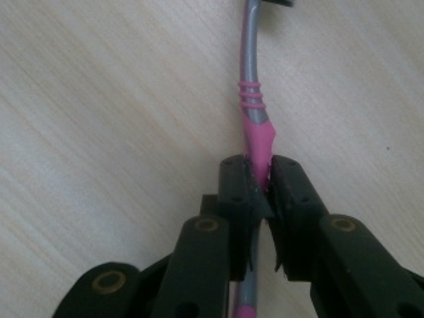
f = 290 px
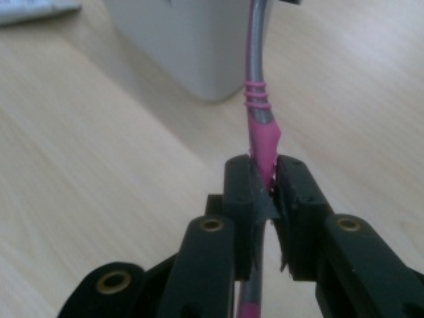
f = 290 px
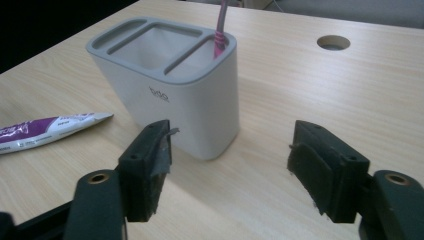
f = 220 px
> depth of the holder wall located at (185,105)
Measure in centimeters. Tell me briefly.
Approximately 17.1 centimetres.
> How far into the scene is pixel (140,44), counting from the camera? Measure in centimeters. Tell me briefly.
Around 23.7 centimetres.
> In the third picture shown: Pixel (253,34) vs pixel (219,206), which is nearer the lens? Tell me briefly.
Pixel (219,206).
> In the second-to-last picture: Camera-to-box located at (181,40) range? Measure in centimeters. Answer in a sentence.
I'd say 19.6 centimetres.
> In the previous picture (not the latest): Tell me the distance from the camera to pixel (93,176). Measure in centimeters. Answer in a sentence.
The depth is 22.3 centimetres.
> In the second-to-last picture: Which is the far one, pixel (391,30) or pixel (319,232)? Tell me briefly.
Farther: pixel (391,30)
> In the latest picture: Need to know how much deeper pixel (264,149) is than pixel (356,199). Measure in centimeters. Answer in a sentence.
I'd say 17.1 centimetres.
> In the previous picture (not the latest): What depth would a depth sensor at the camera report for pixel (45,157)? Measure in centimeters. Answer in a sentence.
I'd estimate 23.1 centimetres.
